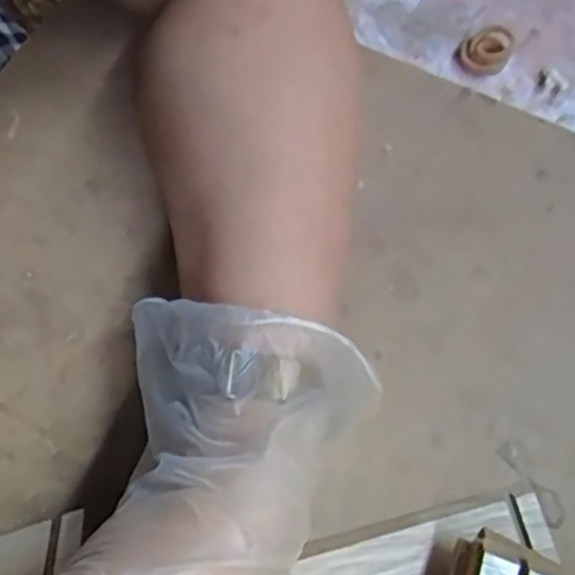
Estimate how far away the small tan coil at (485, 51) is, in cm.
30.7
